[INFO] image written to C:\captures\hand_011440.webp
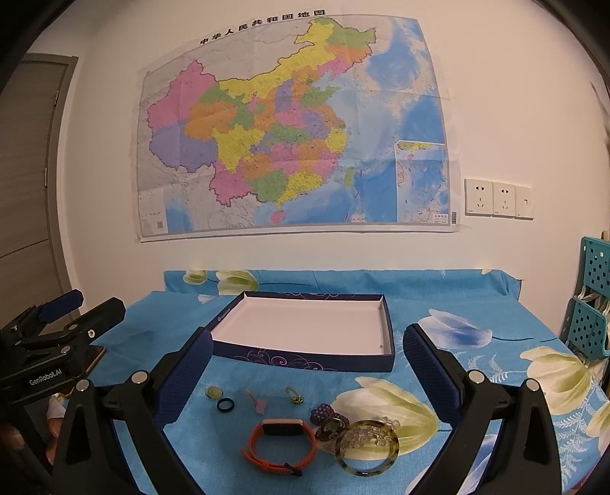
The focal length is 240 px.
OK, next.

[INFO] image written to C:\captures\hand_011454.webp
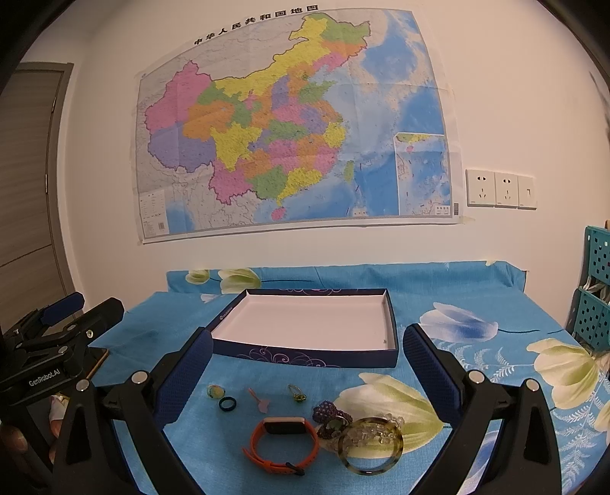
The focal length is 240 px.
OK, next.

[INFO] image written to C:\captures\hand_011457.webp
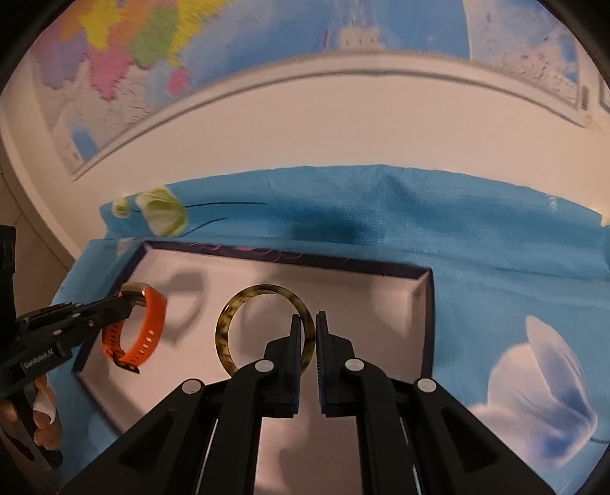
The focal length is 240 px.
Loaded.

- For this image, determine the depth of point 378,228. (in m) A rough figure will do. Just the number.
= 0.22
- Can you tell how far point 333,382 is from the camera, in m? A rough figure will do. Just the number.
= 0.07
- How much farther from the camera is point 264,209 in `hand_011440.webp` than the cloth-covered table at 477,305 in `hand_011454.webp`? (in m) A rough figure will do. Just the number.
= 0.18
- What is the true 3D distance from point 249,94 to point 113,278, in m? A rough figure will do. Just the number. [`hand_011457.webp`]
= 0.29
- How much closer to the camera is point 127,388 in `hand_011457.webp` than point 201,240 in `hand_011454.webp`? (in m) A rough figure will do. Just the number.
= 0.46
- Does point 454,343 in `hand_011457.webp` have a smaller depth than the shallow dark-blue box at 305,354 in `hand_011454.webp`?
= Yep
